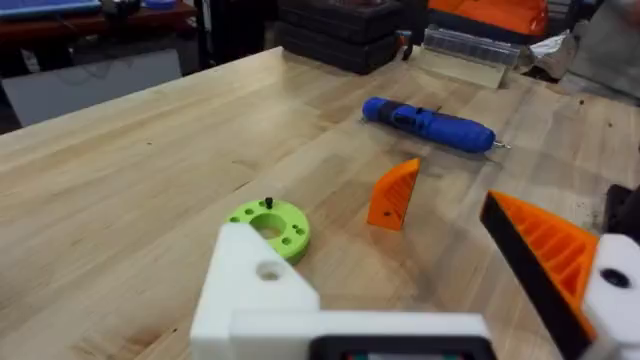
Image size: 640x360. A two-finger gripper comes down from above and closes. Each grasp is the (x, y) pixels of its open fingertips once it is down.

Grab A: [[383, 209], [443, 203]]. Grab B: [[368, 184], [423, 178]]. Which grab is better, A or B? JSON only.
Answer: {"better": "B", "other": "misses"}

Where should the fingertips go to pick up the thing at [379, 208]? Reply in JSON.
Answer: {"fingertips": [[371, 173], [425, 192]]}

